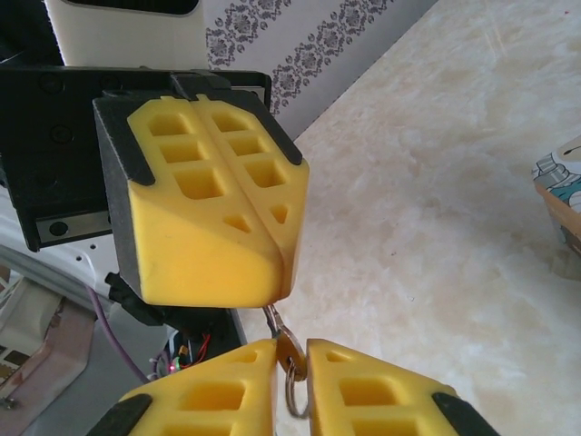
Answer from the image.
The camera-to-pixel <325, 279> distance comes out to 40.9cm.
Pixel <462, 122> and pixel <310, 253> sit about 24.1cm from each other.
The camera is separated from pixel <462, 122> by 42.2cm.
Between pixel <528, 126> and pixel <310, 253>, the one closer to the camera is pixel <528, 126>.
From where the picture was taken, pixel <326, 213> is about 48.5cm away.
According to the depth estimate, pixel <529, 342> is 24.6cm from the camera.
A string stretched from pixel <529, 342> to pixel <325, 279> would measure 20.7cm.
